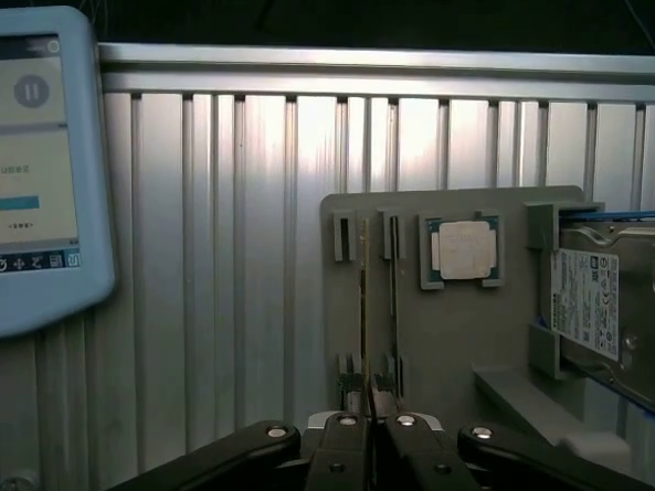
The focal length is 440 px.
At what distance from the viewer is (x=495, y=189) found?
1.104ft

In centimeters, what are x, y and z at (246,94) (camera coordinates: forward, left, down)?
(33.9, 6.3, -11.8)

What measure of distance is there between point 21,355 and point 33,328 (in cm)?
5.6

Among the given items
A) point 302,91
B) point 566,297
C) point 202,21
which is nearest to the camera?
point 566,297

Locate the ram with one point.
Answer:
(365,310)

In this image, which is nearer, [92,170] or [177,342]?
[92,170]

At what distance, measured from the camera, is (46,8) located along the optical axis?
0.301 metres

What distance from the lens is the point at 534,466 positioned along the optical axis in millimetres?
86

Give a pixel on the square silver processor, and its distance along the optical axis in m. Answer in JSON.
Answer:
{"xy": [463, 249], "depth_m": 0.324}

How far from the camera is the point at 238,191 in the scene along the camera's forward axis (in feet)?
1.119

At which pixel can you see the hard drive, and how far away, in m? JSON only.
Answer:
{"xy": [623, 298], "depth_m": 0.237}

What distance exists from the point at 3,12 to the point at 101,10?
1015 millimetres

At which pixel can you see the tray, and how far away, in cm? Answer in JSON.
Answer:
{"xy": [444, 343], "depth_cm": 34.0}

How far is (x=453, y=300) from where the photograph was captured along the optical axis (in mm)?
338

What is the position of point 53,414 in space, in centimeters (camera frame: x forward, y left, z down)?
(34.7, 21.9, 13.5)

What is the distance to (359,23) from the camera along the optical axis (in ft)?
3.681

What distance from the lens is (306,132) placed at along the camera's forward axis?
0.339 m

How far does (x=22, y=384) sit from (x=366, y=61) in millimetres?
372

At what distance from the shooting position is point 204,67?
336 mm

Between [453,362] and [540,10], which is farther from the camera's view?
[540,10]

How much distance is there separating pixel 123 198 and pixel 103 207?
0.030 metres

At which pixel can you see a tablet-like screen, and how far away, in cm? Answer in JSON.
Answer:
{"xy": [27, 167], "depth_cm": 30.6}
